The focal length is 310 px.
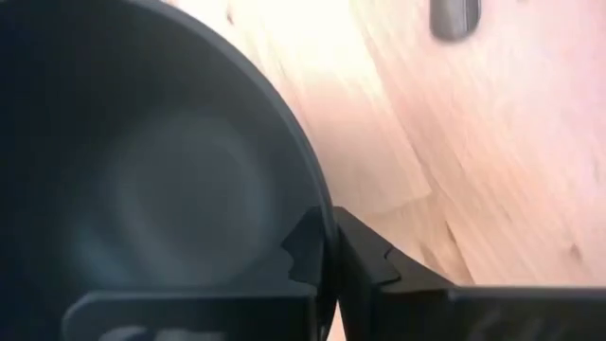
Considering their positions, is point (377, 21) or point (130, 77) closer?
point (130, 77)

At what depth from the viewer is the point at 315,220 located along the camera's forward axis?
8.8 cm

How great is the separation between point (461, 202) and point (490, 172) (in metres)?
0.020

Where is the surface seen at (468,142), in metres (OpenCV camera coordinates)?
(0.082, -0.013, 0.152)

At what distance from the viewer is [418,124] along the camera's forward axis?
0.522 feet

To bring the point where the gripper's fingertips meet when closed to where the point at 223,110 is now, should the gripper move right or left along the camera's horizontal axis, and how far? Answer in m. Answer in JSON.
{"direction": "left", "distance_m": 0.044}

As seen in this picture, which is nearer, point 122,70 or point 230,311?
point 230,311

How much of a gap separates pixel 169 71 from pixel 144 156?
0.048 m

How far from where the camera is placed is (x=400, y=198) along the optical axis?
0.545 feet

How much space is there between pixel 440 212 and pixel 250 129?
106 millimetres

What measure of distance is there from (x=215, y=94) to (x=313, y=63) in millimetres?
75

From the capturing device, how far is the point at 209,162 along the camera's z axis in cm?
14.2

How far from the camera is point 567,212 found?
0.457 feet

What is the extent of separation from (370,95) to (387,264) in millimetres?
121

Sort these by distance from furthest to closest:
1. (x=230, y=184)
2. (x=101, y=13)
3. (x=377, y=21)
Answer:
(x=377, y=21), (x=230, y=184), (x=101, y=13)

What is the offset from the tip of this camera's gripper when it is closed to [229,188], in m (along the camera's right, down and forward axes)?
(-0.044, -0.010, 0.032)

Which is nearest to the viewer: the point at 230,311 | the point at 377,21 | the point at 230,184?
the point at 230,311

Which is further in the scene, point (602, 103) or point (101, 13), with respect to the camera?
point (602, 103)

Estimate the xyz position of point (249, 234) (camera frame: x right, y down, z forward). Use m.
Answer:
(-0.025, 0.030, 0.140)

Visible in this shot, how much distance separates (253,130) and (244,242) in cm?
5.2

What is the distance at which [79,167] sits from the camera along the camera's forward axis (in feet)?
0.451

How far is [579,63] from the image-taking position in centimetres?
13.3

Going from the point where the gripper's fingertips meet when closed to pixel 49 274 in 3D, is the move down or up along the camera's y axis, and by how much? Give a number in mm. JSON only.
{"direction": "down", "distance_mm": 27}

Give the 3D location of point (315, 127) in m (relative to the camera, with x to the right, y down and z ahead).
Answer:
(0.007, -0.025, 0.180)

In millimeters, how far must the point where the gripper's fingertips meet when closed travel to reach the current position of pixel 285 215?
27

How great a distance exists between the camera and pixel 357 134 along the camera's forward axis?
17.2 centimetres

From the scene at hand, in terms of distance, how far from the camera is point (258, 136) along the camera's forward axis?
5.02 inches
